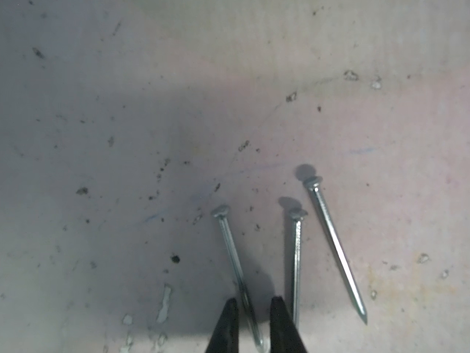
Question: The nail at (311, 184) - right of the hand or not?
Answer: Yes.

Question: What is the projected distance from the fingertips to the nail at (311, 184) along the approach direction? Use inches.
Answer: 0.4 in.

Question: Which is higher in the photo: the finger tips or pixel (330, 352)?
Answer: The finger tips.

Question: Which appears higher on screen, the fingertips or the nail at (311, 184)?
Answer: The nail at (311, 184).

